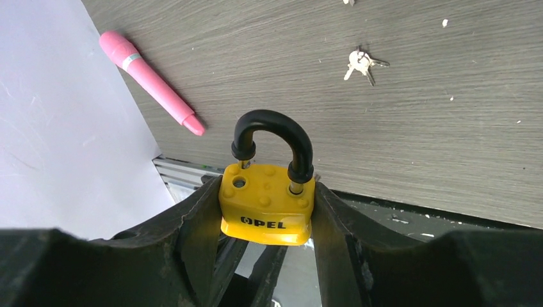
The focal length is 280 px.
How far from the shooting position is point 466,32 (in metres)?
0.206

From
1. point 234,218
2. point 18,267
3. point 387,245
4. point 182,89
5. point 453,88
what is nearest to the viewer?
point 18,267

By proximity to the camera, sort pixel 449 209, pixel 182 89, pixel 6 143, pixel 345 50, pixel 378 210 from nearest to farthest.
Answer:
pixel 345 50 < pixel 449 209 < pixel 378 210 < pixel 182 89 < pixel 6 143

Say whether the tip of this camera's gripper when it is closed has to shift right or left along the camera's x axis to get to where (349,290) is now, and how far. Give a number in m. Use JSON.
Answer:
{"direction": "right", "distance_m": 0.022}

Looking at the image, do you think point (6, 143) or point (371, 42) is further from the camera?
point (6, 143)

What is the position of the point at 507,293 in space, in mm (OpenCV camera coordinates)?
(26, 15, 30)

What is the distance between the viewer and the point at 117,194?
66.4 centimetres

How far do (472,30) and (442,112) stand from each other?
0.069 meters

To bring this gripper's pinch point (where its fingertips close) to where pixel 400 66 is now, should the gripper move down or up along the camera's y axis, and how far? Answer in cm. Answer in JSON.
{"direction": "up", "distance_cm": 9.5}

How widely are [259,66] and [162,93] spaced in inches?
8.14

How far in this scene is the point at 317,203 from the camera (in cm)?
11.6

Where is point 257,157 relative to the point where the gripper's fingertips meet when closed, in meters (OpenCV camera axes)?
(-0.023, -0.013, 0.295)

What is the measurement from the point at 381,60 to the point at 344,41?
1.53 inches

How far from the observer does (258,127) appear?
10.1 centimetres

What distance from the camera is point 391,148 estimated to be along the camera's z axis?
29.4 centimetres

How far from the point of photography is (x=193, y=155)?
57.3cm

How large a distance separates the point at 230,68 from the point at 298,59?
0.362 feet

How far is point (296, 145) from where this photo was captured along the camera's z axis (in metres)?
0.102

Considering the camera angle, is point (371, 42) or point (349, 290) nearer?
point (349, 290)

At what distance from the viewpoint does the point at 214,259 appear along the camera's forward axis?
0.362 feet

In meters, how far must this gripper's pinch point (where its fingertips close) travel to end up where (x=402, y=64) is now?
0.179

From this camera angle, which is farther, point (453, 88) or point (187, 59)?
point (187, 59)

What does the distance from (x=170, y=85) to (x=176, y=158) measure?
0.204m

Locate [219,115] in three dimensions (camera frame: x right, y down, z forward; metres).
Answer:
(-0.086, -0.063, 0.445)

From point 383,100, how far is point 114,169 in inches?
24.60

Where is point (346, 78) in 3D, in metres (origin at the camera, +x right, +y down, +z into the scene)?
(0.074, -0.078, 0.282)

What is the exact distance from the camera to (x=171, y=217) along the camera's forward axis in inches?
3.59
